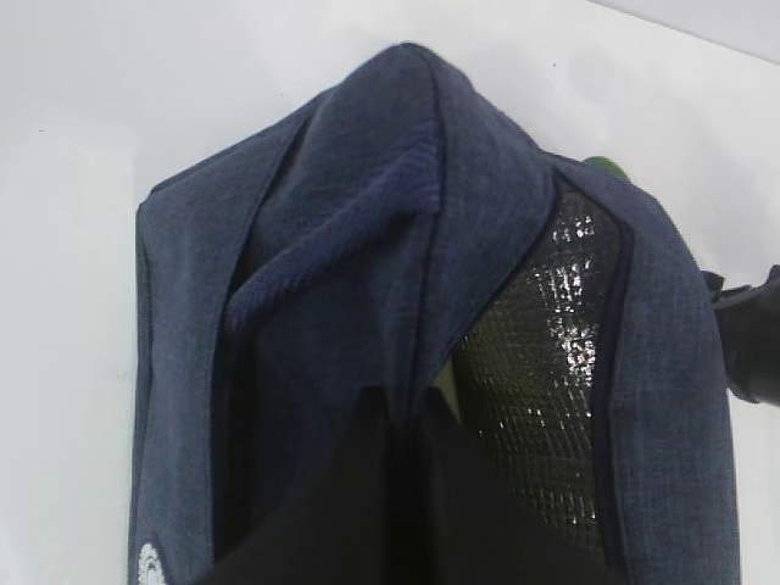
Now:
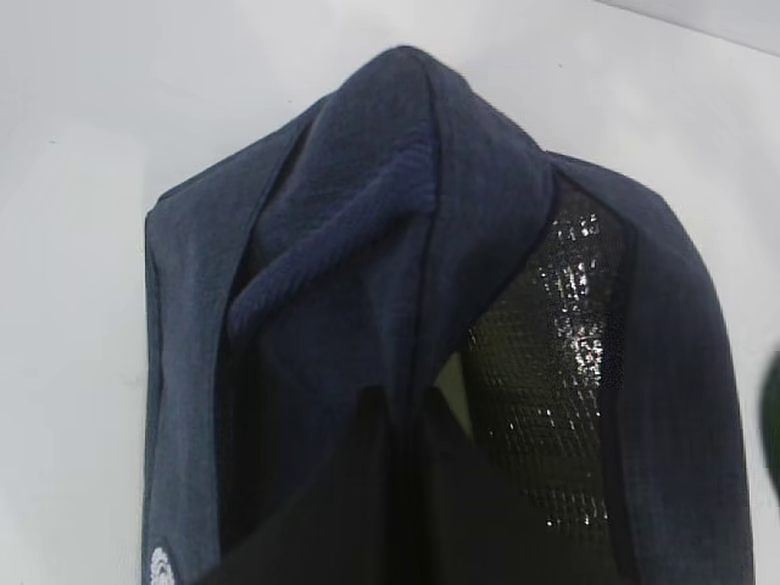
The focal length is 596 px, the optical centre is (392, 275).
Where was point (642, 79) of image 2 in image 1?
[637, 81]
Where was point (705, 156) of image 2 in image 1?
[697, 159]
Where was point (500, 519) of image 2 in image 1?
on the gripper
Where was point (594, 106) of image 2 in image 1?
[588, 107]
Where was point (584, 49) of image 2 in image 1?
[580, 49]
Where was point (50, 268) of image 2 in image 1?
[40, 260]
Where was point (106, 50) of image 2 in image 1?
[100, 40]
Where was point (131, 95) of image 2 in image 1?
[124, 86]
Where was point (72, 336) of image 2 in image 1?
[61, 329]
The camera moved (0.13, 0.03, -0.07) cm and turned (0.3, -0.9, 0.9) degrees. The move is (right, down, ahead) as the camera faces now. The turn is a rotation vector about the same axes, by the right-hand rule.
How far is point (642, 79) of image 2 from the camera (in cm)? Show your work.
Match in image 1: (637, 81)
Lens distortion: small
Without the rotation = (637, 81) rotated by (-0.3, 0.9, -0.9) degrees = (645, 79)
Shift in x = 645 − 642 = 3 px, too small to triangulate
Depth by eye ≈ 38.6 cm
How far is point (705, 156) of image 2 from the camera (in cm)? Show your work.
Match in image 1: (697, 159)
Lens distortion: small
Without the rotation = (697, 159) rotated by (-0.3, 0.9, -0.9) degrees = (707, 156)
Shift in x = 707 − 705 = 2 px, too small to triangulate
Depth by eye ≈ 38.6 cm
